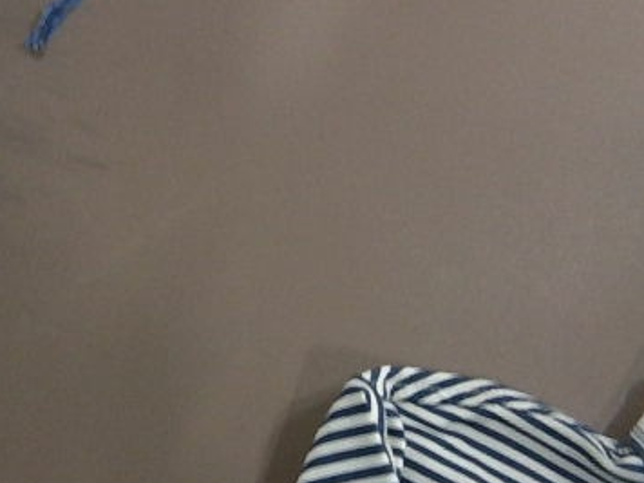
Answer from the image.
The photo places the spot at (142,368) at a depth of 27 centimeters.
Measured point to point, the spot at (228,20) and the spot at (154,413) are 16 centimeters apart.
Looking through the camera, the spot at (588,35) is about 41 centimeters away.
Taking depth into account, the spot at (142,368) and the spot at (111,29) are 13 centimeters apart.
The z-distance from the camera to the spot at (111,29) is 32 centimeters.
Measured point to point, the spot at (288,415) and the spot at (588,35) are 24 centimeters apart.
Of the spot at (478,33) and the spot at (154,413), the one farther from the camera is the spot at (478,33).
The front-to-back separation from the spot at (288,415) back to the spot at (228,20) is 6 centimeters.
